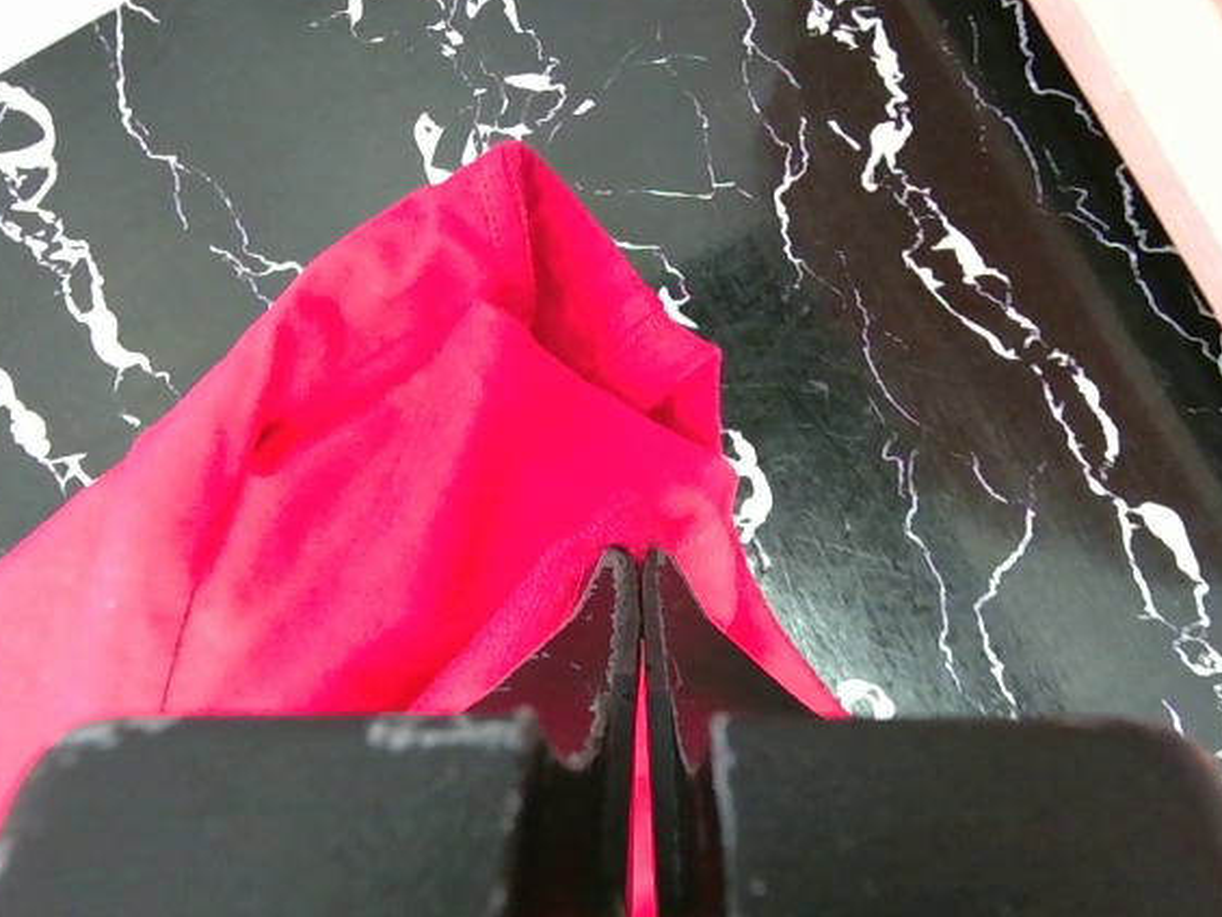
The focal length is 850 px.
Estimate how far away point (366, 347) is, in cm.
21.7
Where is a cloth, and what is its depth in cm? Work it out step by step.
Position in the image: (386, 496)
Edge pixels: (3, 560), (718, 419)
Span in the image = √((718 − 3)² + (560 − 419)²) = 729 px
Physical span ≈ 19.7 cm
Distance = focal length × physical span / span in the image = 850 × 19.7 / 729 = 23.0 cm
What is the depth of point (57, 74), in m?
0.234
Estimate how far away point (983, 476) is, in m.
0.241
